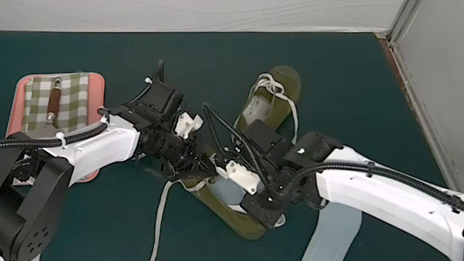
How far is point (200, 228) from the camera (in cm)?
89.1
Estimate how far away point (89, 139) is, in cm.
59.8
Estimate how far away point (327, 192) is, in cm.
57.7
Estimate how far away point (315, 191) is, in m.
0.588
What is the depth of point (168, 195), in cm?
93.7
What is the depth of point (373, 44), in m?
1.258
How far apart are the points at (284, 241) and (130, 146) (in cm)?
41.4
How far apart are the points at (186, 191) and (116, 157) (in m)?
0.299
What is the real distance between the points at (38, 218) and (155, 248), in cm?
42.7
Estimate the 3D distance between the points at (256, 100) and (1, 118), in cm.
60.9
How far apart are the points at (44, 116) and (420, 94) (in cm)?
97.3
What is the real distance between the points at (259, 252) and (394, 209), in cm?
41.0
